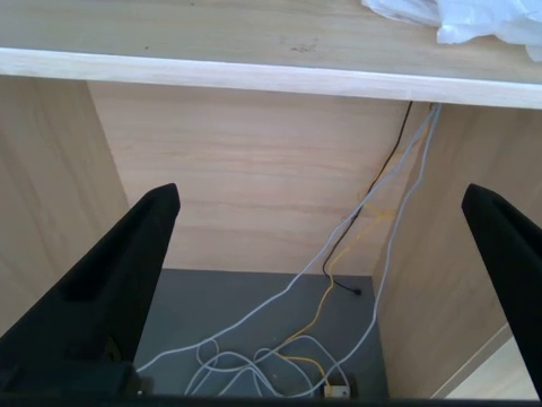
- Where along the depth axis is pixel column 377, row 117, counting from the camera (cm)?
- The camera is 83.5 cm from pixel column 377, row 117.
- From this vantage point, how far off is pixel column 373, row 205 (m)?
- Close to 1.013 m.
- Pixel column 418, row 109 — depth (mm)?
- I'd say 801 mm.
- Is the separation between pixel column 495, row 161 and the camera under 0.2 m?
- No
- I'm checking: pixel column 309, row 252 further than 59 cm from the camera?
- Yes
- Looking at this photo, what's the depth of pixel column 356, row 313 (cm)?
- About 116.0 cm from the camera.
